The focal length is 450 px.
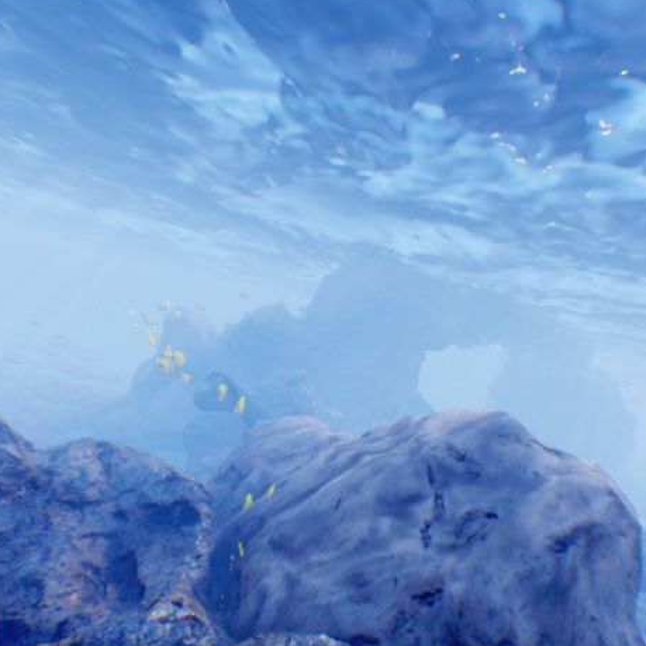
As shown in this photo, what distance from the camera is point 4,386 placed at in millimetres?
27788

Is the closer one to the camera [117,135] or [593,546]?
[593,546]

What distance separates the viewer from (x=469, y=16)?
8.97m

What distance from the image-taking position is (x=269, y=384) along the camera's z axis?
22.3m

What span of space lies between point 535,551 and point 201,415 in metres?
18.6

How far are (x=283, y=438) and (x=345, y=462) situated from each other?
363 cm

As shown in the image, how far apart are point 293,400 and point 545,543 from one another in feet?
60.0

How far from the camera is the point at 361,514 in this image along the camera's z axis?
4916 millimetres

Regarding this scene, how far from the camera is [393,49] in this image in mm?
10376

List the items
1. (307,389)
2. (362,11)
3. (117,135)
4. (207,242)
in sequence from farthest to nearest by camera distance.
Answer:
(207,242) > (307,389) > (117,135) > (362,11)

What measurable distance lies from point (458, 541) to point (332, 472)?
2.40m

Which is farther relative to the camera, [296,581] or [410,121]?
[410,121]

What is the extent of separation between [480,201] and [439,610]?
1533 centimetres

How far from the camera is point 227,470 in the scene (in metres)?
9.90

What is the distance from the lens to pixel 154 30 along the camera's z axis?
39.3 feet

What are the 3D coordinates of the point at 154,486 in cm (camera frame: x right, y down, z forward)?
(-260, 254, 674)

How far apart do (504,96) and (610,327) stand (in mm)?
25540

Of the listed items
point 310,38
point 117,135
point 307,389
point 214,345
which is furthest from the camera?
point 214,345

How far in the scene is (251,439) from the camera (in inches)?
403

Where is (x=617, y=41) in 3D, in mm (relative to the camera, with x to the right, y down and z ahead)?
(5321, -5019, 8618)

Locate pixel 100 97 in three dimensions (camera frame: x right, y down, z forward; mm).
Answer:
(-7632, -7622, 16478)

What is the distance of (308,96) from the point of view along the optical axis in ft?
42.6

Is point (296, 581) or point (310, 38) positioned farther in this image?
point (310, 38)
